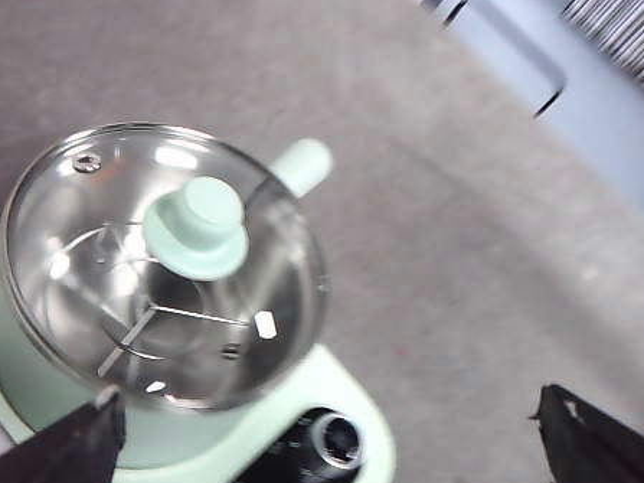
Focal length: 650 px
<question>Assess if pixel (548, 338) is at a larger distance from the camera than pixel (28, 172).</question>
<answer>Yes</answer>
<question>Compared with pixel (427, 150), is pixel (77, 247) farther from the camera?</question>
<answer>No</answer>
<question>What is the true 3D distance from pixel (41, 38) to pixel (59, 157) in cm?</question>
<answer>28.4</answer>
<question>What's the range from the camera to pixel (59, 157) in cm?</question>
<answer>31.6</answer>
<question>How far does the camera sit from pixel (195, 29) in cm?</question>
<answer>64.2</answer>
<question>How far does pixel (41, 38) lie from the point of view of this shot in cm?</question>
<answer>54.7</answer>
